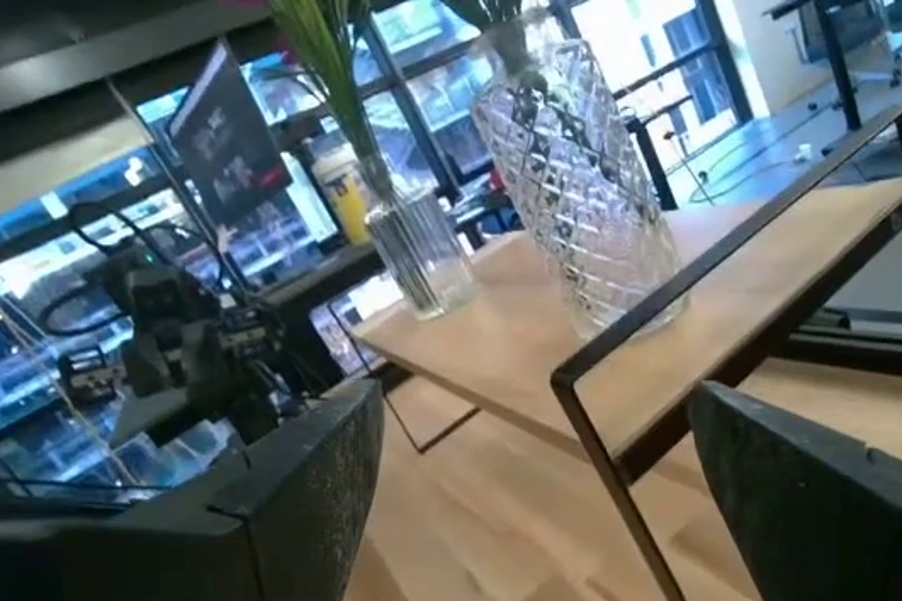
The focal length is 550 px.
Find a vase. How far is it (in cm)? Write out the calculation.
Pixel: (546, 112)
Opposite edges: (511, 196), (629, 140)
Apparent span = sqrt((629 - 511)^2 + (196 - 140)^2) = 131 px
Real span: about 5.5 cm
Distance = focal length * real span / apparent span = 550 * 5.5 / 131 = 23.1 cm
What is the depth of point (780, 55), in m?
3.58
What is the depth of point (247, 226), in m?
1.49
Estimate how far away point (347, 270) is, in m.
1.28
